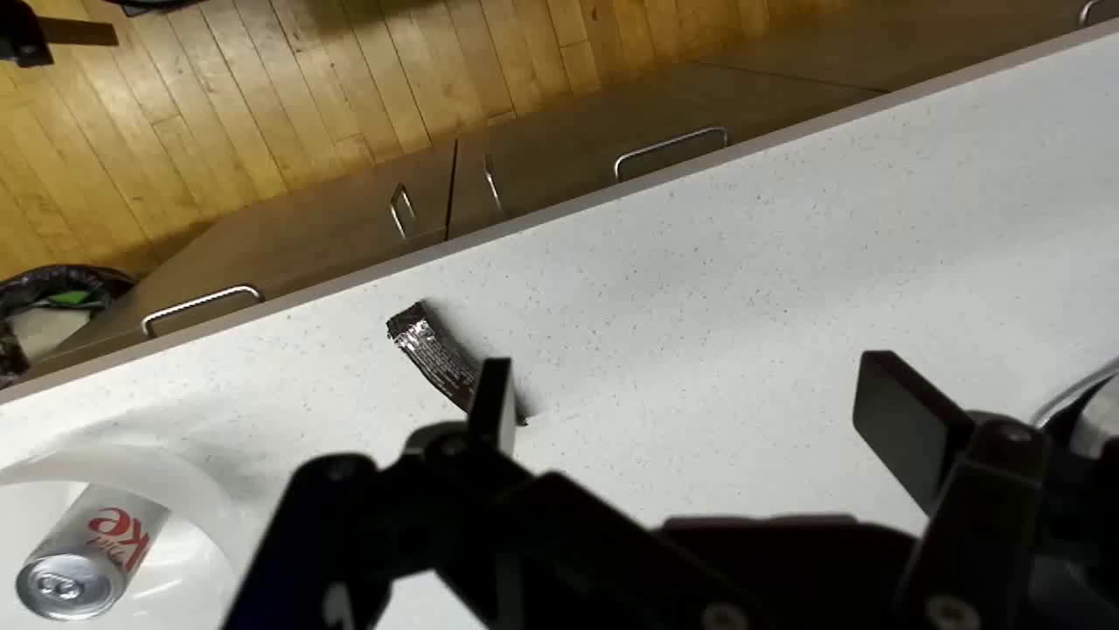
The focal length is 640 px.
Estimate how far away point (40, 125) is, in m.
1.13
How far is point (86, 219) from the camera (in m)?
1.21
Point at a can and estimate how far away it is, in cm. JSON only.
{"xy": [83, 563], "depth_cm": 38.0}
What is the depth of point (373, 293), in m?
0.45
